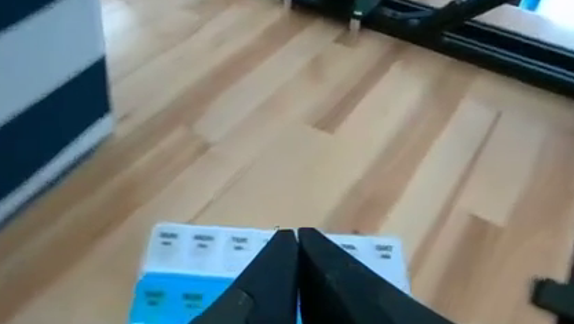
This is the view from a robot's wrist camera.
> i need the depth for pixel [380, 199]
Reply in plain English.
Estimated at 16.1 inches.
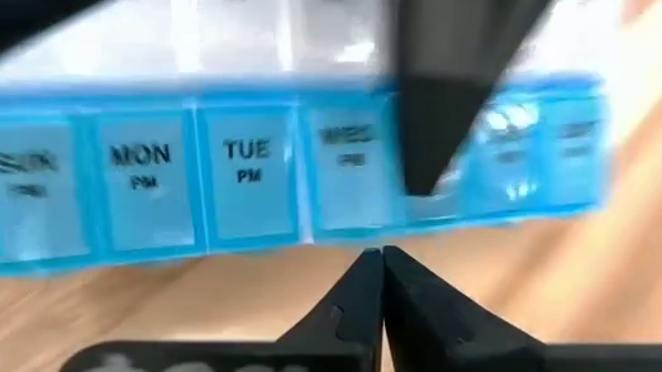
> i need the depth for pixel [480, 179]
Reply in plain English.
Estimated at 4.6 inches.
